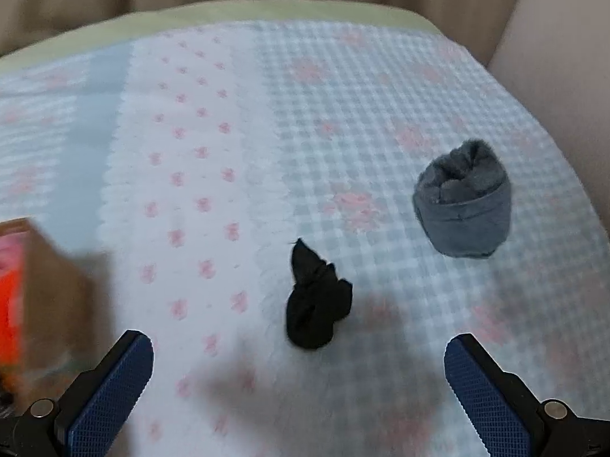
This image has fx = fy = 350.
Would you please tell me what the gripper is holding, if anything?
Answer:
The gripper isn't holding anything at the moment.
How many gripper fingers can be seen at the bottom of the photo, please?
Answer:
Two gripper fingers can be seen.
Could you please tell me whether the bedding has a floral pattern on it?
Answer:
Yes, the bedding has pink flowers printed on it.
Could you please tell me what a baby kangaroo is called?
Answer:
A baby kangaroo is called a joey.
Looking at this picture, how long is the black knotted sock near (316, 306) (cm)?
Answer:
about 6.1 centimetres
